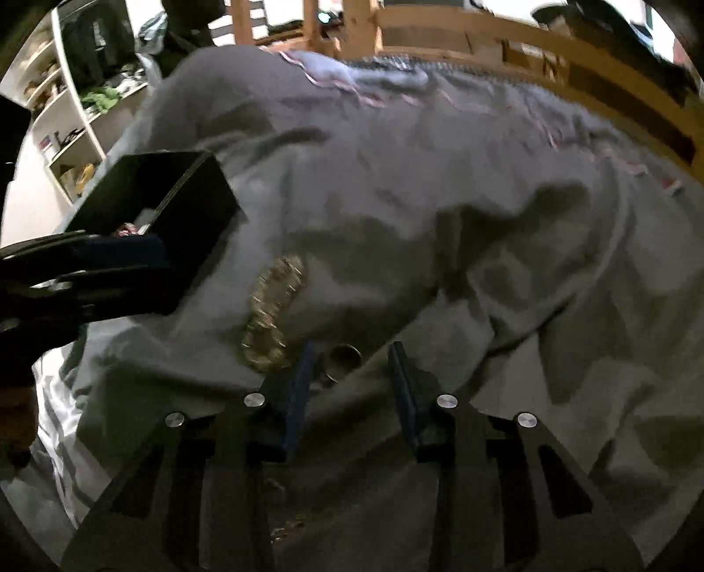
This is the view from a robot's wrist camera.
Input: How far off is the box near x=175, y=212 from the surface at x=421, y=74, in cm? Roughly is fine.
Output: about 43 centimetres
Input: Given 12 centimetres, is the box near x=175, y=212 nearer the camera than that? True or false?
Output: false
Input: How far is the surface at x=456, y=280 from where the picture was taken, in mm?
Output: about 145 millimetres
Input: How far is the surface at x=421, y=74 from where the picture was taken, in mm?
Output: about 345 millimetres
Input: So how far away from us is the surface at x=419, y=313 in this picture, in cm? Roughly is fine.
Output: about 14 centimetres
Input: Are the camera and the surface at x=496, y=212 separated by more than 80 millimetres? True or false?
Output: true
